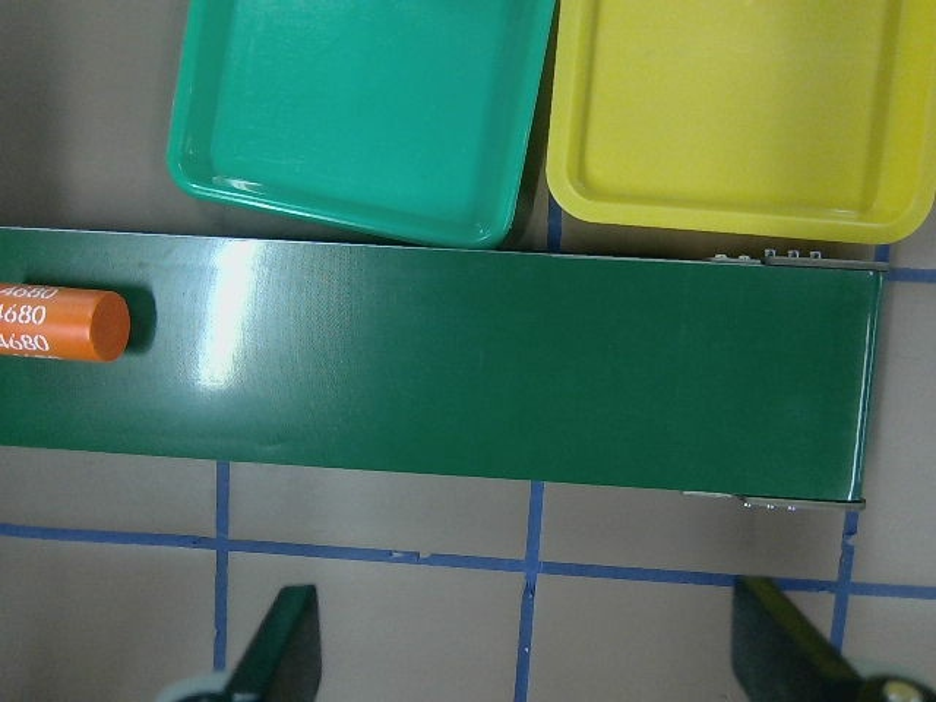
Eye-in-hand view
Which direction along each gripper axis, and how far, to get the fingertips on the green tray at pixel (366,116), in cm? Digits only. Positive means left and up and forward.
[9.0, 19.1, 36.2]

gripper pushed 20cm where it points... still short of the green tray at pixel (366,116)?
yes

